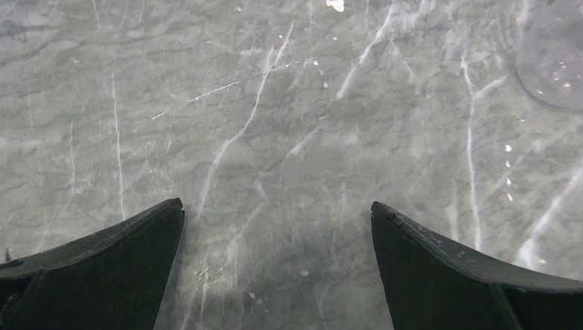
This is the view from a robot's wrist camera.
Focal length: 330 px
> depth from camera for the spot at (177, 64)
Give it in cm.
Approx. 18.6 centimetres.
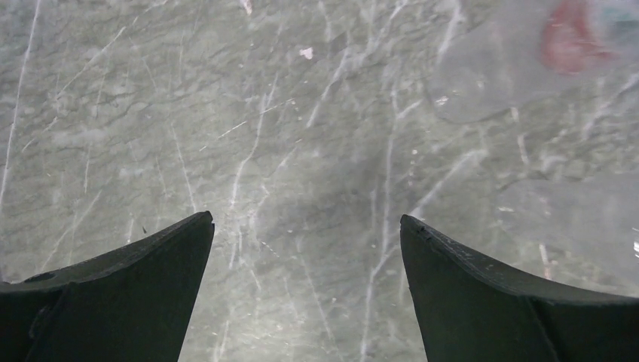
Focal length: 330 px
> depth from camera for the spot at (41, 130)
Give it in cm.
Approx. 30.3 centimetres.
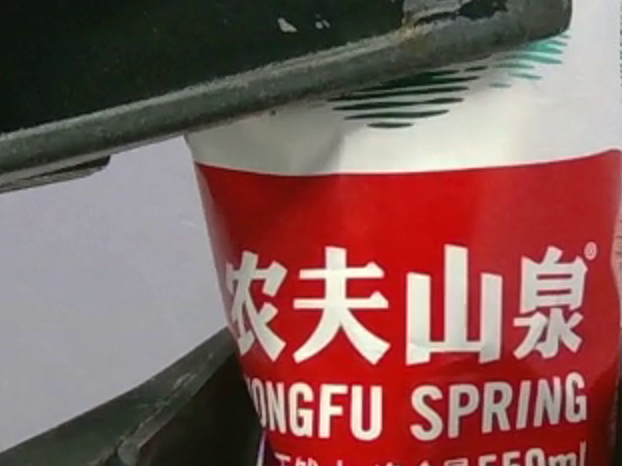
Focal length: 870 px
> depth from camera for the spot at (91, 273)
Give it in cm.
Approx. 64.9 centimetres.
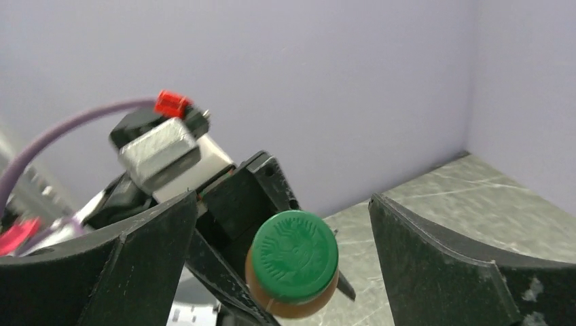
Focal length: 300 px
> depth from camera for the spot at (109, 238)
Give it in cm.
Approx. 8.6 centimetres.
